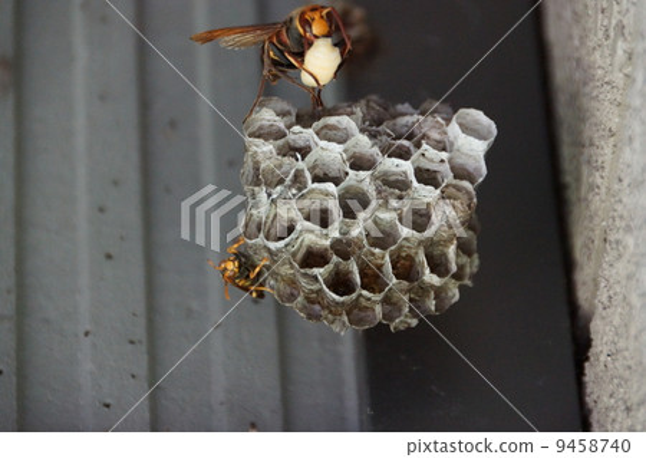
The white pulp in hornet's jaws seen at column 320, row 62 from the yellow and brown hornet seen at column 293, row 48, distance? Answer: Close to 6 mm.
